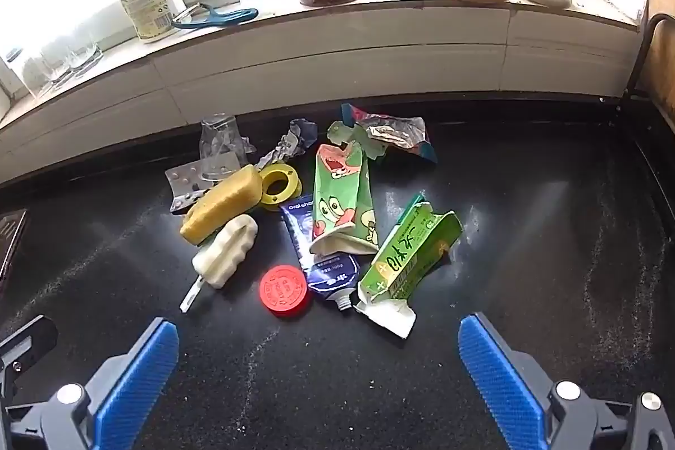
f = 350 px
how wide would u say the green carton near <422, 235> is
~52 mm.

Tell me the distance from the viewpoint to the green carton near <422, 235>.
~324 mm.

